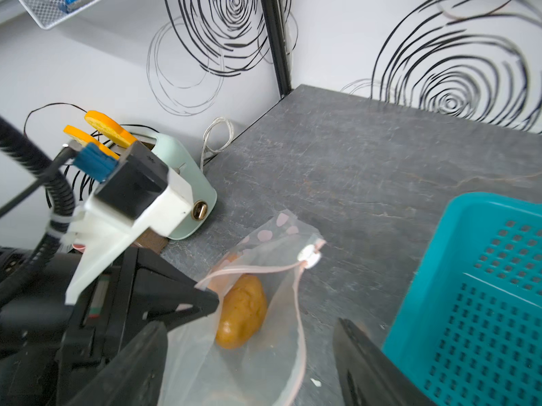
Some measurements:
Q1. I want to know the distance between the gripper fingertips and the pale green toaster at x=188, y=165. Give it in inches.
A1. 13.5 inches.

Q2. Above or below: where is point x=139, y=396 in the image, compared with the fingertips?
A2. Below.

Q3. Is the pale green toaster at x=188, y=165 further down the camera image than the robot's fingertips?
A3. No.

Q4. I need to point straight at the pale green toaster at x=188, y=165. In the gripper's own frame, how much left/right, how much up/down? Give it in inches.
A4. 4.4 inches to the left, 1.5 inches down.

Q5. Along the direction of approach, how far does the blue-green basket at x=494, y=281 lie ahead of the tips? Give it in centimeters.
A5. 14.1 centimeters.

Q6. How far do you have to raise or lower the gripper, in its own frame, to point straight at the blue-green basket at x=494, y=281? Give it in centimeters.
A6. 11.1 centimeters down.

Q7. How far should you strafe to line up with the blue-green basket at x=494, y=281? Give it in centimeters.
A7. 28.8 centimeters to the right.

